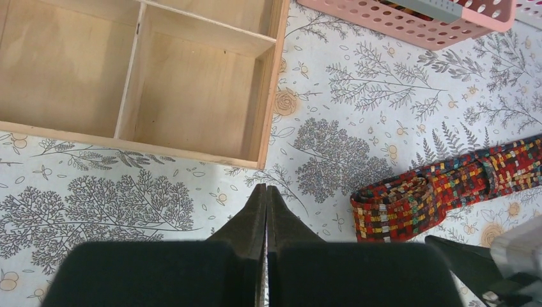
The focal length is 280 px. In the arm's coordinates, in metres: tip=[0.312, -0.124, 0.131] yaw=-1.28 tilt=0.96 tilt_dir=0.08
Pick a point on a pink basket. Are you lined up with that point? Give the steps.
Pink basket: pixel (493, 20)
Spot straight below the gripper: (234, 182)
Error right in the picture ≈ 0.232 m
Error up in the picture ≈ 0.153 m
Picture right, in the arm's axes = (cos(yaw), sin(yaw)) = (cos(-1.28), sin(-1.28)) = (0.287, -0.958)
Picture up, in the arm's axes = (-sin(yaw), cos(yaw)) = (0.958, 0.287)
Move = error right * picture right + error up * picture up = 0.232 * (0.287, -0.958) + 0.153 * (0.958, 0.287) = (0.213, -0.178) m
Goal = tip + move = (0.312, -0.124) + (0.213, -0.178) = (0.525, -0.302) m
Distance to move = sqrt(0.213^2 + (-0.178)^2) = 0.278 m
Lined up (within 0.02 m)? 0.278 >= 0.02, so no
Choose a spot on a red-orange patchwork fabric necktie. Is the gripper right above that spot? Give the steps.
Red-orange patchwork fabric necktie: pixel (401, 206)
Spot straight below the gripper: (234, 182)
Error right in the picture ≈ 0.148 m
Error up in the picture ≈ -0.021 m
Picture right, in the arm's axes = (cos(yaw), sin(yaw)) = (cos(-1.28), sin(-1.28)) = (0.287, -0.958)
Picture up, in the arm's axes = (-sin(yaw), cos(yaw)) = (0.958, 0.287)
Move = error right * picture right + error up * picture up = 0.148 * (0.287, -0.958) + (-0.021) * (0.958, 0.287) = (0.022, -0.148) m
Goal = tip + move = (0.312, -0.124) + (0.022, -0.148) = (0.334, -0.272) m
Distance to move = sqrt(0.022^2 + (-0.148)^2) = 0.150 m
Lined up (within 0.02 m)? 0.150 >= 0.02, so no
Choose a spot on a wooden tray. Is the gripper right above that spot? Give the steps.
Wooden tray: pixel (142, 75)
Spot straight below the gripper: (234, 182)
Error right in the picture ≈ -0.084 m
Error up in the picture ≈ 0.094 m
Picture right, in the arm's axes = (cos(yaw), sin(yaw)) = (cos(-1.28), sin(-1.28)) = (0.287, -0.958)
Picture up, in the arm's axes = (-sin(yaw), cos(yaw)) = (0.958, 0.287)
Move = error right * picture right + error up * picture up = -0.084 * (0.287, -0.958) + 0.094 * (0.958, 0.287) = (0.066, 0.107) m
Goal = tip + move = (0.312, -0.124) + (0.066, 0.107) = (0.378, -0.017) m
Distance to move = sqrt(0.066^2 + 0.107^2) = 0.126 m
Lined up (within 0.02 m)? 0.126 >= 0.02, so no
